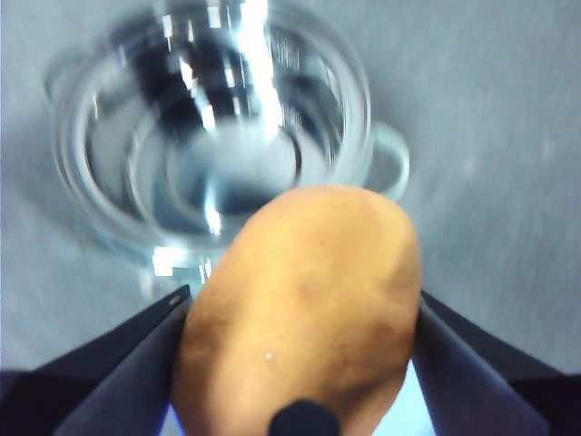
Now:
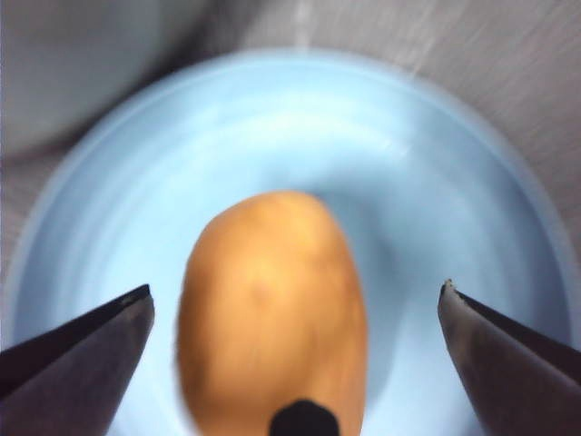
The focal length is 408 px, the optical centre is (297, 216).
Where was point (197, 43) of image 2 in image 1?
hidden
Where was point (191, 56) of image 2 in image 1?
hidden
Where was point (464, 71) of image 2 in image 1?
[437, 271]
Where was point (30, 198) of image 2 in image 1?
hidden
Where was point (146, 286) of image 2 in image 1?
on the gripper
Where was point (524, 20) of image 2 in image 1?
[466, 253]
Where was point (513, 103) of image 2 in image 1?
[456, 290]
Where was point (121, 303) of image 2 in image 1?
on the gripper
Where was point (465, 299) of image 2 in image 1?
on the gripper
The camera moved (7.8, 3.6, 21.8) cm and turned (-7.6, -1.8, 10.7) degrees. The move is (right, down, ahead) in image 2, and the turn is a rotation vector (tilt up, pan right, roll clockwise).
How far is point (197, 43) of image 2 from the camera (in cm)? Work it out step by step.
Same point in image 1: hidden, so can't triangulate
Depth by eye ~ 18.9 cm
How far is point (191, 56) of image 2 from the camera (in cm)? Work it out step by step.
Same point in image 1: hidden, so can't triangulate
Depth by eye ~ 18.8 cm
